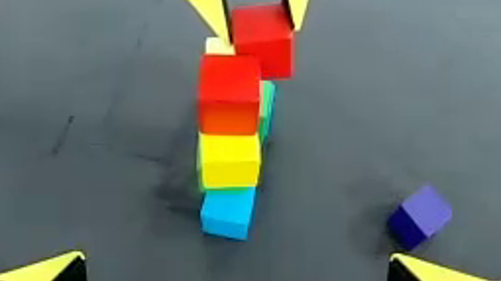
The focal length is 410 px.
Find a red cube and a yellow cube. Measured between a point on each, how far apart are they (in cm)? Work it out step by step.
Red cube: pixel (262, 26), depth ≈ 21.9 cm
Yellow cube: pixel (226, 158), depth ≈ 21.4 cm
Gap across the image ≈ 7.2 cm
Depth gap = 21.9 - 21.4 = 0.5 cm
Distance = √(gap across the image² + depth gap²) = √(7.2² + 0.5²) = 7.2 cm
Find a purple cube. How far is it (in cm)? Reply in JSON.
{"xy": [419, 219], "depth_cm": 25.4}
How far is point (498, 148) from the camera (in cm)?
32.4
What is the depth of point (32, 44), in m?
0.381
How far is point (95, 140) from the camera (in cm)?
31.8
